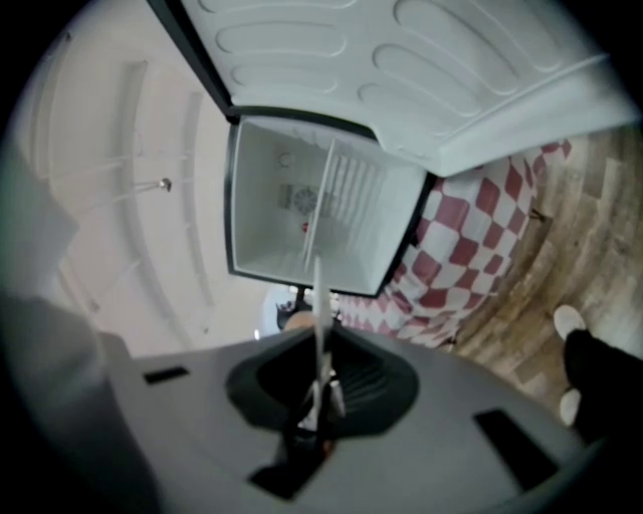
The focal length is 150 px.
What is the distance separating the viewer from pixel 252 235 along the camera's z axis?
1.418ft

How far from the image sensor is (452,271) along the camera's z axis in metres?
0.29

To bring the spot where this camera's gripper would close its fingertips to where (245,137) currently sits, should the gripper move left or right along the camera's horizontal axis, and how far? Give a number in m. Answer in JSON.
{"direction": "left", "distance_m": 0.161}

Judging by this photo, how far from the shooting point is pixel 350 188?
0.48 meters

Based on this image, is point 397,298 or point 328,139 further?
point 397,298

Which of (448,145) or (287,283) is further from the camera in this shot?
(287,283)

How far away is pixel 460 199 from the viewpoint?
234 mm

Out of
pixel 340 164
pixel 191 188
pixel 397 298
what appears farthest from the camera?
pixel 191 188

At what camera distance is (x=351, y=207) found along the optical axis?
51.3cm

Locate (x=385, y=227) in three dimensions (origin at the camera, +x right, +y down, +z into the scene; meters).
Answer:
(0.179, -0.076, 0.431)

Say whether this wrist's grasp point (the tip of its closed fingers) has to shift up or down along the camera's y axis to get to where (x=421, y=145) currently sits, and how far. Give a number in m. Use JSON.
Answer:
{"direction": "up", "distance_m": 0.222}

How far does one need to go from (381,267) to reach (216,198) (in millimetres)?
3857

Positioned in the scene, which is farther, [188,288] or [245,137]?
[188,288]

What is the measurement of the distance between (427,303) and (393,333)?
0.14m

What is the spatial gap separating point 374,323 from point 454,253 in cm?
33.9

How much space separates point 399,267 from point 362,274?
0.13m

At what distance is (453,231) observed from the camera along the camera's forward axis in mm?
249

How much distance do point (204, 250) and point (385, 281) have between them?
389.4 cm

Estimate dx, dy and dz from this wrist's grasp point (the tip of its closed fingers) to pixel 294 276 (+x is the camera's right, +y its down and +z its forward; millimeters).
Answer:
(-77, 13, 306)

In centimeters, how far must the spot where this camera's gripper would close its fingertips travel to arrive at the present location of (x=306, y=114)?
29.4

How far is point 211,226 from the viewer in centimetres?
301.0

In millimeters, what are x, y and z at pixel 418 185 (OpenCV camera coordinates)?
(216, -157, 303)

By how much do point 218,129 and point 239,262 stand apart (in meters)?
3.67

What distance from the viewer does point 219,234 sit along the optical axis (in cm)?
331.1

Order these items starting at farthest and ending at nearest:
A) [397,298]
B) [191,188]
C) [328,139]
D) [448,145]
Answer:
[191,188] → [397,298] → [328,139] → [448,145]

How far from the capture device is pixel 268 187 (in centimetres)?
45.3

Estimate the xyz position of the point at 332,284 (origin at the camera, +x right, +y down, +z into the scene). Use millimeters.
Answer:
(19, 90, 421)
